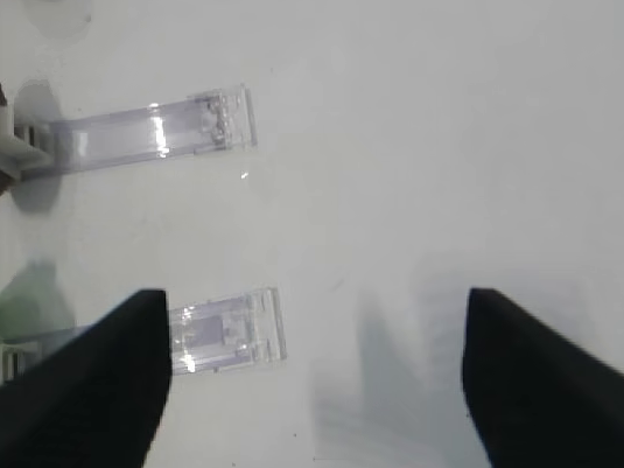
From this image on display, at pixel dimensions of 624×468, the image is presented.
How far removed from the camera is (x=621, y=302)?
305mm

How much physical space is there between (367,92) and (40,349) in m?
0.23

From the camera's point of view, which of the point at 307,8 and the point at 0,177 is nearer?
the point at 0,177

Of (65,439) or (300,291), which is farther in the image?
(300,291)

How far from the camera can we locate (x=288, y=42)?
0.36m

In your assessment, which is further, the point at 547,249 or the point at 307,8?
the point at 307,8

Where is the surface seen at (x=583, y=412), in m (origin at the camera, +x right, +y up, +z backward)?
(0.035, -0.023, -0.074)

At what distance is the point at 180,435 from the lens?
0.981ft

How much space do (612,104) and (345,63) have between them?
16.0 cm

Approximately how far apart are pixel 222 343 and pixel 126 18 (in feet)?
0.72

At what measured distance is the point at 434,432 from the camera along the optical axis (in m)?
0.29

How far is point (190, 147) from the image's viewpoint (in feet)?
1.12

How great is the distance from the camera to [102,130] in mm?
347

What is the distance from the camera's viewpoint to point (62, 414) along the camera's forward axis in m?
0.08

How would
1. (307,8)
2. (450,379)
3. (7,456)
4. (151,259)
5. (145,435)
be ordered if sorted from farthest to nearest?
1. (307,8)
2. (151,259)
3. (450,379)
4. (145,435)
5. (7,456)

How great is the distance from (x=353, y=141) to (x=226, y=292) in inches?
4.52

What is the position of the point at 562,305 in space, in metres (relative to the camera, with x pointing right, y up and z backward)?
(0.134, -0.038, -0.306)

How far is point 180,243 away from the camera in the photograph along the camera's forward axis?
1.069 ft

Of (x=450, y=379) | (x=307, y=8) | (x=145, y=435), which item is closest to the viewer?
(x=145, y=435)

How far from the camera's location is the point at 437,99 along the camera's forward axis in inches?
13.40

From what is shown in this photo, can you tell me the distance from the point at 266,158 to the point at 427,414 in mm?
167

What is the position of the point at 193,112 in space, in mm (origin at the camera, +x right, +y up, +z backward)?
(-73, 74, -347)

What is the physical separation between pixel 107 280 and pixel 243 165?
10.0 centimetres
